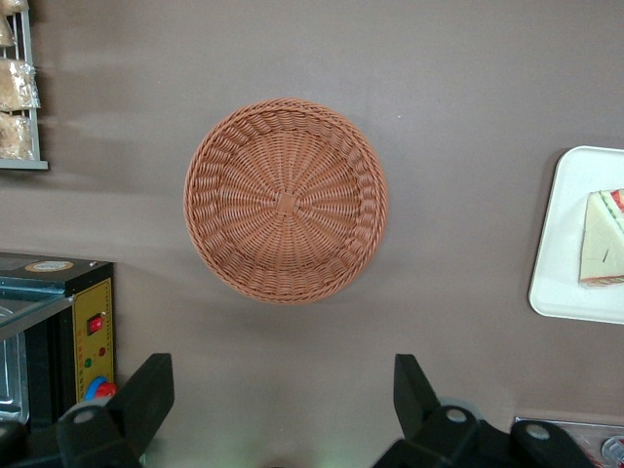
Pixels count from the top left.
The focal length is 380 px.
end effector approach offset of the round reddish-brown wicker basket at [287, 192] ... 42.8 centimetres
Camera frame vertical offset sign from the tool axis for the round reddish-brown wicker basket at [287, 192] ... Up
